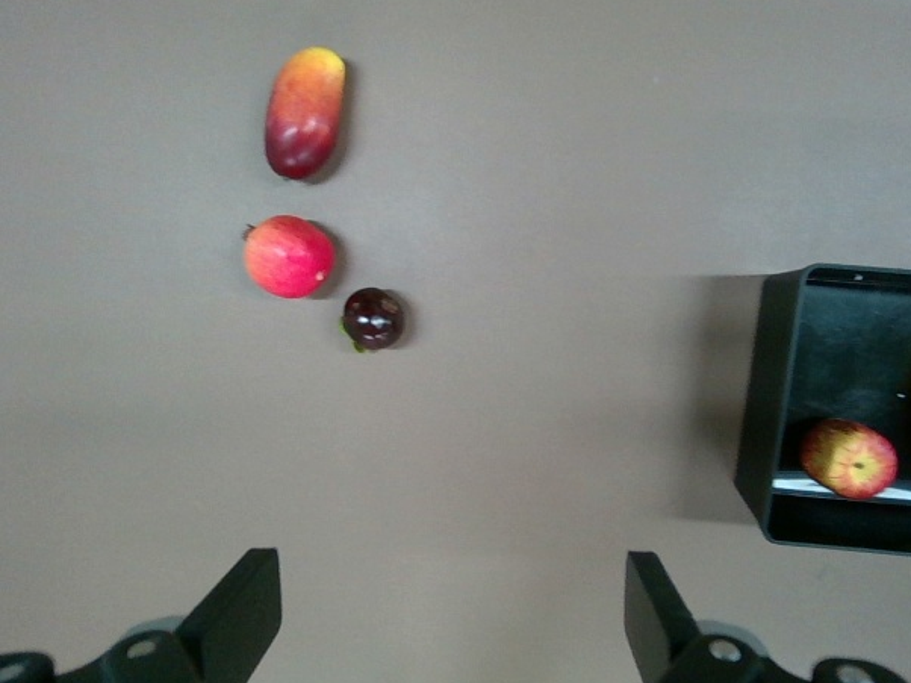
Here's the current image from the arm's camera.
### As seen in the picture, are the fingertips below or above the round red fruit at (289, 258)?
below

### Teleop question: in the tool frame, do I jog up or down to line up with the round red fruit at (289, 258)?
up

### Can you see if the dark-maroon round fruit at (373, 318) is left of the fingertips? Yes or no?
yes

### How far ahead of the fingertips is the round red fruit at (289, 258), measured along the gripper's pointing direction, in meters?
0.384m

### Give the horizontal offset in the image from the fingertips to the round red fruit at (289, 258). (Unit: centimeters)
left by 17.3cm

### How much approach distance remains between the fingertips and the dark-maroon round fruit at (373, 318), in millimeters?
394mm

